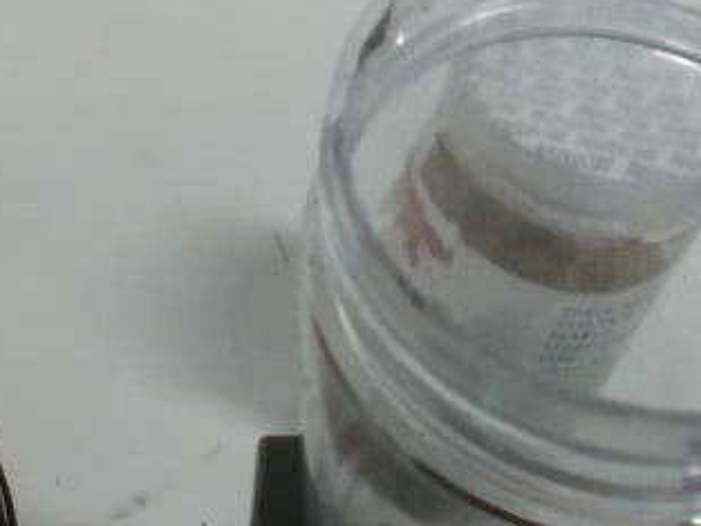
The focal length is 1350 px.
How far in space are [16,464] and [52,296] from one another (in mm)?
52

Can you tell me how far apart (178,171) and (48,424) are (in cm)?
9.4

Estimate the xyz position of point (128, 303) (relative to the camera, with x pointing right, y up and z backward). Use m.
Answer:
(-0.059, -0.011, -0.356)

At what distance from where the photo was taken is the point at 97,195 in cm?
37.8

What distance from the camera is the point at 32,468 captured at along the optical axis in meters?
0.319

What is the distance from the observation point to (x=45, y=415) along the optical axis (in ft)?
1.080

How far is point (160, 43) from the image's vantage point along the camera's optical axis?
42.2cm

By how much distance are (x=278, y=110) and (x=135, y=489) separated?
0.140 meters

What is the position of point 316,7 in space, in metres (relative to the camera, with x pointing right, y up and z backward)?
(-0.011, 0.083, -0.447)

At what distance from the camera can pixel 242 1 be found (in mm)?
442

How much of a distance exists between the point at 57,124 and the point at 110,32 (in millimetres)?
44

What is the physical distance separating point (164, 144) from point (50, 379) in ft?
0.294

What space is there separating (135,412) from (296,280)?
0.063 meters

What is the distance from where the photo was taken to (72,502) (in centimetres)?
31.5

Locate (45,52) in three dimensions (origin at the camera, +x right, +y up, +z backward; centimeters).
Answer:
(-9.2, 6.3, -40.9)

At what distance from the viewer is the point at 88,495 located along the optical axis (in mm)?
317

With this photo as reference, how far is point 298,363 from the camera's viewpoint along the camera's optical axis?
0.354m

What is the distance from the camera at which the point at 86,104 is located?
0.399m
